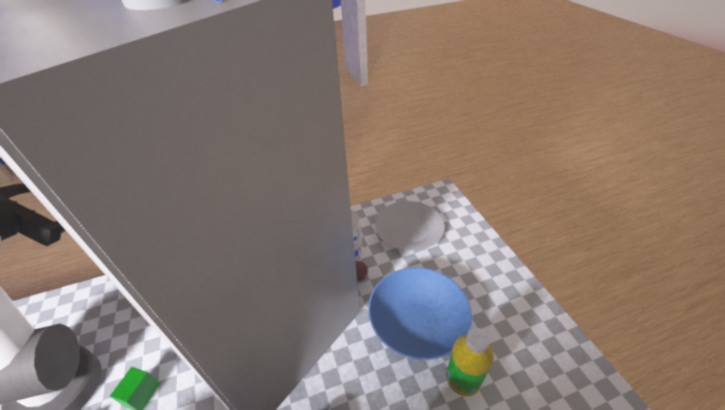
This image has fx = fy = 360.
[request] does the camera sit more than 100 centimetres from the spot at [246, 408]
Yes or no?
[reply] No.
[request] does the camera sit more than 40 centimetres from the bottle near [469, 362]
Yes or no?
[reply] Yes.
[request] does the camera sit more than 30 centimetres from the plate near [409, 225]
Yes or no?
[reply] Yes.
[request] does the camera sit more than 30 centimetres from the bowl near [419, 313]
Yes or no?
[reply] Yes.
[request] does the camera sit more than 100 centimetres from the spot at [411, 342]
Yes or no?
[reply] No.
